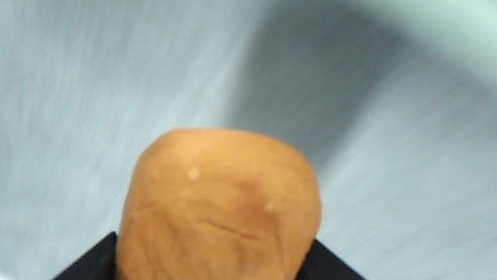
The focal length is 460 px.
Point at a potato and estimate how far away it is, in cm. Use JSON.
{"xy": [224, 208], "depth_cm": 9.8}
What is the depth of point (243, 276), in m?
0.099
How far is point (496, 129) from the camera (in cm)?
19.9
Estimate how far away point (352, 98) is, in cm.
20.1
